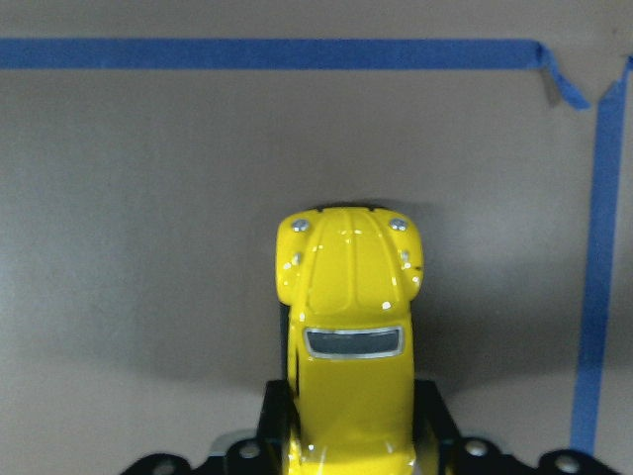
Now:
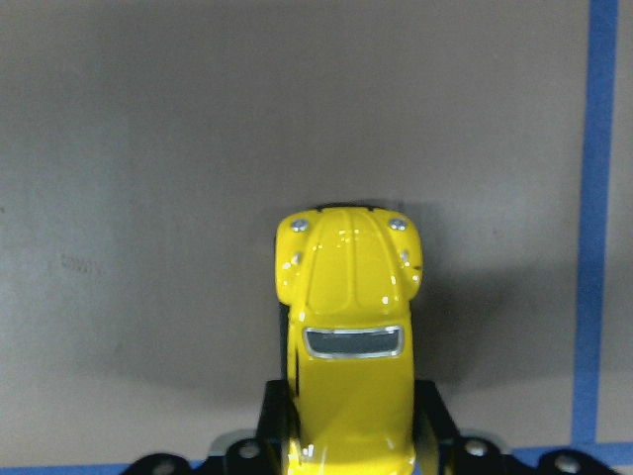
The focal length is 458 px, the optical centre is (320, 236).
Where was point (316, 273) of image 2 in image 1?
moved
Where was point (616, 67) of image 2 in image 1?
[610, 310]
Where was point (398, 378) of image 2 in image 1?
moved
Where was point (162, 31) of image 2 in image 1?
[190, 273]
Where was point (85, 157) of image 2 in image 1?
[115, 381]
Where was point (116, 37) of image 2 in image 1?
[147, 277]
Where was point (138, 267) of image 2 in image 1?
out of view
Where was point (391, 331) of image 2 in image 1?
moved
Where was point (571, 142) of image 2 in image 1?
[565, 375]
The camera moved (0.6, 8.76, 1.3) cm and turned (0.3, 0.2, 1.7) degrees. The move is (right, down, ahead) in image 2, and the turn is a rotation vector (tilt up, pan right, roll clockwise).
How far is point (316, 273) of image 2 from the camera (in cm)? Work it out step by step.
In image 1: it moved, so can't triangulate
Estimated depth ≈ 14.0 cm
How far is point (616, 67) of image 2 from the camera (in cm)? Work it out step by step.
In image 1: (610, 310)
Lens distortion: small
Without the rotation = (610, 310) rotated by (-0.3, -0.2, -1.7) degrees = (610, 304)
Parallax in y = 304 - 67 = 237 px
Pixels from centre = 304 - 236 = 68 px
Depth = (focal length · move down - pixels from centre · move ahead) / parallax = (458 · 8.76 - 68 · 1.3) / 237 = (4012.08 - 88.4) / 237 = 3923.68 / 237 = 16.6 cm
